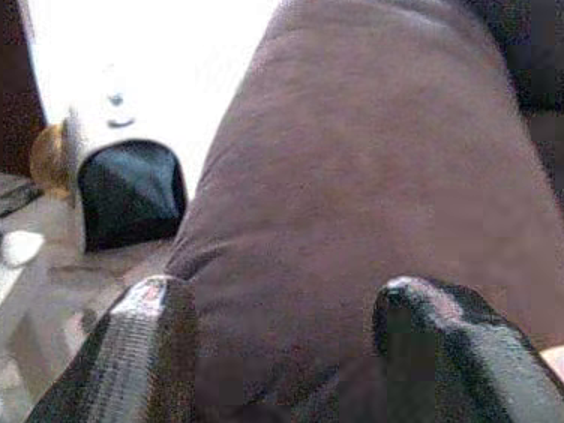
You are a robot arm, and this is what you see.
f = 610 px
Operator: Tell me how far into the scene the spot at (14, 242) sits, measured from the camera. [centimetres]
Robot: approximately 61.8 centimetres
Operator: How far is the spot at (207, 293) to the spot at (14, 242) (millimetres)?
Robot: approximately 385 millimetres
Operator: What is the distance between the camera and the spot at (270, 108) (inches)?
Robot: approximately 16.9 inches
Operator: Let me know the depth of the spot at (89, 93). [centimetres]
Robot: approximately 101.1 centimetres
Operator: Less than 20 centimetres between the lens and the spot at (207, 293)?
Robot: no
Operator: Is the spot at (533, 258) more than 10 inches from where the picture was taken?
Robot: yes
